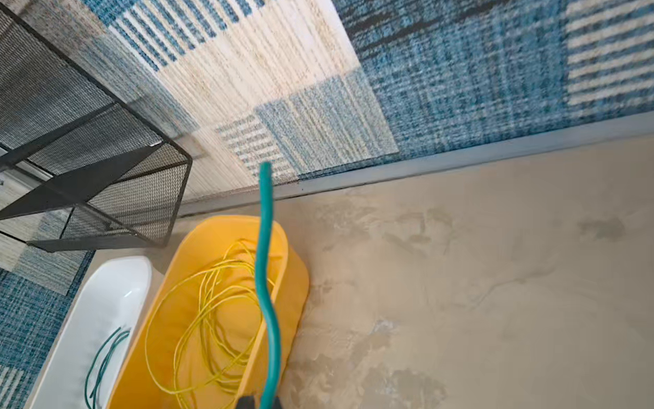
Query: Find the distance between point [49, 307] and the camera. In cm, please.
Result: around 59.4 cm
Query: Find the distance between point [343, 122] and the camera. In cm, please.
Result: around 39.4 cm
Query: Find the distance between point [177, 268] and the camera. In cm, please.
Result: around 38.0 cm
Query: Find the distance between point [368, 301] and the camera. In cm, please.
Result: around 32.8 cm
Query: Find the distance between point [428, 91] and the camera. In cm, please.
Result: around 35.1 cm
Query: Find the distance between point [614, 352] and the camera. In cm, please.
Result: around 24.7 cm
